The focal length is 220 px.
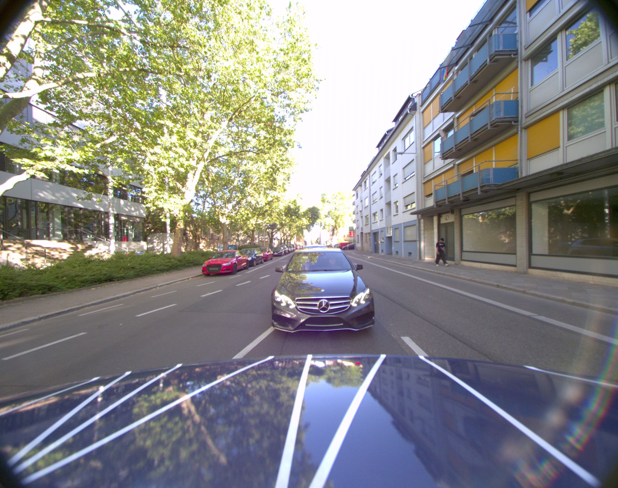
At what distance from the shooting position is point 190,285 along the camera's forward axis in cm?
1025

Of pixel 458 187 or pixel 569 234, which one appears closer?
pixel 458 187

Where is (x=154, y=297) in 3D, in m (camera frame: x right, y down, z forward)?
(-5.70, 1.88, 7.95)

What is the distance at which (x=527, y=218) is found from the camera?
28.9 ft

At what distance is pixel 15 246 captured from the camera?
1241cm

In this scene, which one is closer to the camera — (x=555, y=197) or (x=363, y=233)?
(x=555, y=197)

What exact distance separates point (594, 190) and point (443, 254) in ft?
21.9

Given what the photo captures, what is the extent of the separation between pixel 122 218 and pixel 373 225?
1229 inches

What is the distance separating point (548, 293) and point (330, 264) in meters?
6.73

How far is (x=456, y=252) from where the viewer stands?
1314 centimetres

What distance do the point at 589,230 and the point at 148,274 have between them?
25016mm

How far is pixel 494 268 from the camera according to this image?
10502 mm

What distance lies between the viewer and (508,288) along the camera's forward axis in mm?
7333

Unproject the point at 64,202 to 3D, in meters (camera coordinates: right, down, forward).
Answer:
(-21.31, -3.78, 18.84)

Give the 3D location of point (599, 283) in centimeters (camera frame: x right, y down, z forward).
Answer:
(888, 113, 665)

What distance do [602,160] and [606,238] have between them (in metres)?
12.0

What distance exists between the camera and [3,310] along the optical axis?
6.03 m

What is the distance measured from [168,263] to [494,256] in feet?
58.4

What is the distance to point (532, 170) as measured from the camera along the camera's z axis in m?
8.64

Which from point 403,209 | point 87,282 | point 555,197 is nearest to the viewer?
point 555,197

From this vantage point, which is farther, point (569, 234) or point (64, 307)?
point (569, 234)

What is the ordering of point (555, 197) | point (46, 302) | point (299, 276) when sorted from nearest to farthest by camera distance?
point (299, 276)
point (46, 302)
point (555, 197)

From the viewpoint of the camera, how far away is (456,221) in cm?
1308
